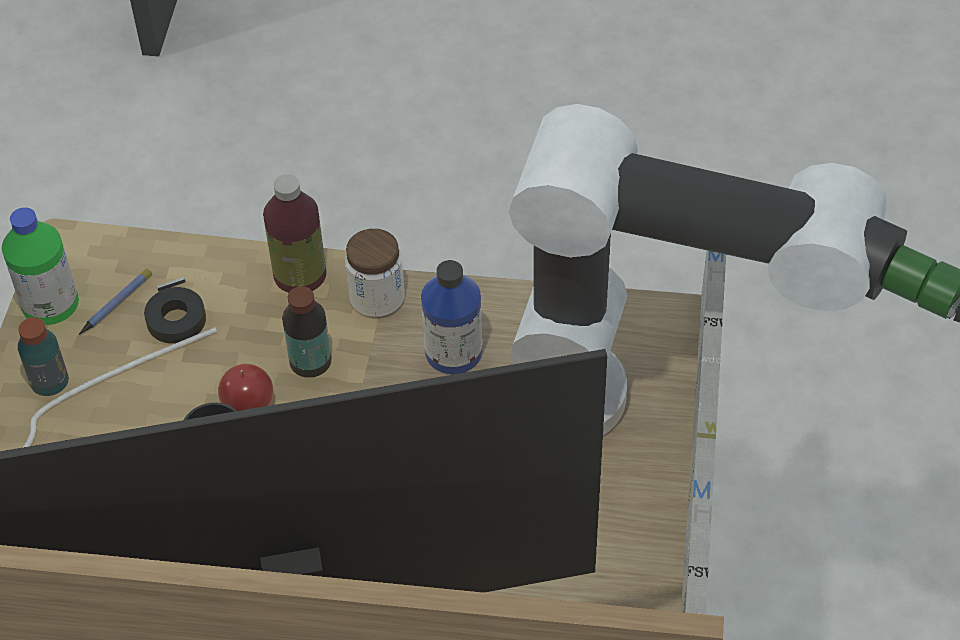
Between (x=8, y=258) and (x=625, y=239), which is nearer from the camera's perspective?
(x=8, y=258)

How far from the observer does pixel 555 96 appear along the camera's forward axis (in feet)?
12.179

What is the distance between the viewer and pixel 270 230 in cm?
222.9

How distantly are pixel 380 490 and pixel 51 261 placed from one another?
681 mm

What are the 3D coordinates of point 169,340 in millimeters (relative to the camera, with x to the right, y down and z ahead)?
(-371, 24, 2262)

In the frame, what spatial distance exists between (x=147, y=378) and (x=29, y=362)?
0.141 m

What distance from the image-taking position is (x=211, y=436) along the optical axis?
62.94 inches

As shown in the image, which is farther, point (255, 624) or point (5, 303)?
point (5, 303)

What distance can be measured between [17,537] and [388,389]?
359 millimetres

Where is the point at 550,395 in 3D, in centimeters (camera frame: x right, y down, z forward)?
(6.1, 6.6, 164.8)

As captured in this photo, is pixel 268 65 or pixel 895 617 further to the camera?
pixel 268 65

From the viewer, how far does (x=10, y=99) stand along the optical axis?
3736 millimetres

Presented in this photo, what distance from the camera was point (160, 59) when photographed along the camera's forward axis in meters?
3.797

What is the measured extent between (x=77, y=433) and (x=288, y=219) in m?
0.347

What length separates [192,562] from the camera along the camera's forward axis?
1.747 meters

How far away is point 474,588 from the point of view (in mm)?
1886

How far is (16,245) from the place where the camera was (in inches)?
86.42
